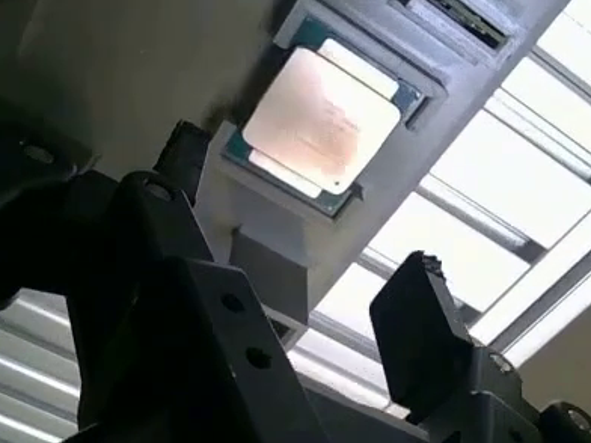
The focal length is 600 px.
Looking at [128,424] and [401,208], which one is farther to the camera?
[401,208]

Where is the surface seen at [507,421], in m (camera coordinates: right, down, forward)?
(0.034, 0.032, 0.095)

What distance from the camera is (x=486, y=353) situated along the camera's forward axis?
0.122 meters

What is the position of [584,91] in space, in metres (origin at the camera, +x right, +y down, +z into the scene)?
(0.104, -0.047, 0.216)

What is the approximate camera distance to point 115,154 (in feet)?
0.716

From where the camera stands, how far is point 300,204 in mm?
216

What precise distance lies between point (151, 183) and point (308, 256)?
13.3 centimetres

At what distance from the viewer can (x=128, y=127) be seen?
21.3 centimetres

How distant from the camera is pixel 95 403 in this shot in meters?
0.089

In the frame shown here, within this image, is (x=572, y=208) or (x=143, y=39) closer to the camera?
(x=143, y=39)

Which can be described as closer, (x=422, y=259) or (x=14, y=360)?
(x=422, y=259)

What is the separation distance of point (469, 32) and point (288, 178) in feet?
0.245

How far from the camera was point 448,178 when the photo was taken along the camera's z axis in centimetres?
23.2

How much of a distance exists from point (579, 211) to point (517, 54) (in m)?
0.076

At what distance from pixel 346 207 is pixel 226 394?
152 millimetres

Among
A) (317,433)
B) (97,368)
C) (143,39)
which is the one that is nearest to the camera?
(317,433)

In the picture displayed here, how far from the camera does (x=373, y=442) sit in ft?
0.274

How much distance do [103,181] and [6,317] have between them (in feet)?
0.605

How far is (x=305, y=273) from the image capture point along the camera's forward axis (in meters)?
0.238

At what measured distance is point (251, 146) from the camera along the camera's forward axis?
0.204 metres

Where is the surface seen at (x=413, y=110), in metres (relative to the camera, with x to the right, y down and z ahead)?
(0.039, -0.037, 0.201)

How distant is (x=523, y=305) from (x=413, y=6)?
0.495 ft

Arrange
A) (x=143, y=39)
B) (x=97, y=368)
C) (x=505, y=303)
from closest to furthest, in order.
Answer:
(x=97, y=368)
(x=143, y=39)
(x=505, y=303)
